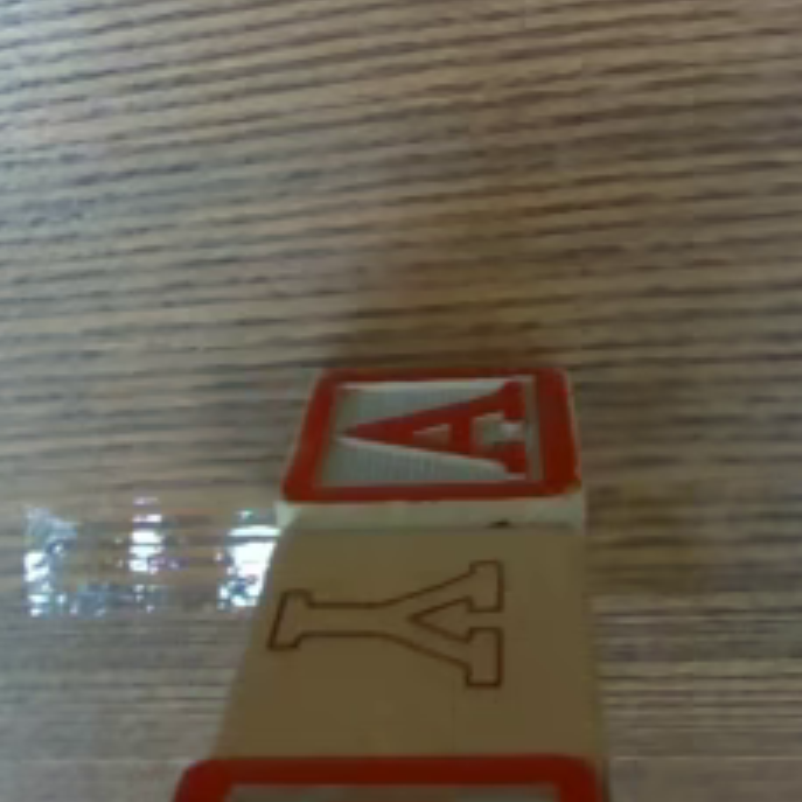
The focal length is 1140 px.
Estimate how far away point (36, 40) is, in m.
0.13
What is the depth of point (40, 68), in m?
0.13
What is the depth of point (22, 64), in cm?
12.8
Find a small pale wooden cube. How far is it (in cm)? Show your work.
Location: (422, 656)
Endpoints: (251, 641), (591, 644)
Size in the image = sqrt((591 - 251)**2 + (644 - 641)**2) = 340 px
Physical size ~ 2.8 cm
Distance from the camera = focal length * physical size / size in the image = 1140 * 2.8 / 340 = 9.4 cm
